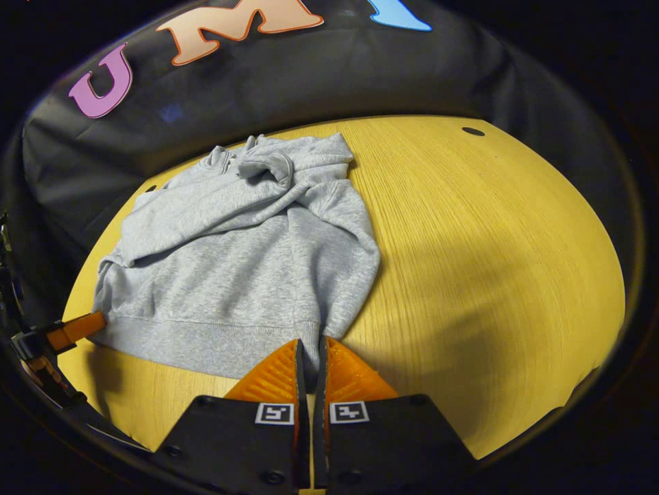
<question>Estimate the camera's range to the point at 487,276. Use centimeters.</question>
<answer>Around 16.3 centimeters.</answer>
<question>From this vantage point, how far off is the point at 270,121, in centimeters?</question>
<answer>Around 47.1 centimeters.</answer>
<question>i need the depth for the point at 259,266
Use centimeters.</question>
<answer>Around 19.6 centimeters.</answer>
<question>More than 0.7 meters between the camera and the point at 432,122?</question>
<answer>No.</answer>
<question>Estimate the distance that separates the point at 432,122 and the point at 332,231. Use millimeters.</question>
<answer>Around 475 millimeters.</answer>
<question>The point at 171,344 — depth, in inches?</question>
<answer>Around 5.8 inches.</answer>
